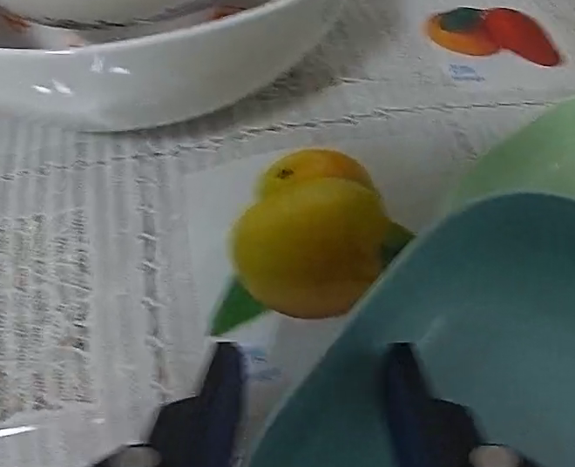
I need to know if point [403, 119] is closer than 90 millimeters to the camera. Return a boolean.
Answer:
false
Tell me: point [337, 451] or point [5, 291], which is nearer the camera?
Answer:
point [337, 451]
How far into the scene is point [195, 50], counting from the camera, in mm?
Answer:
146
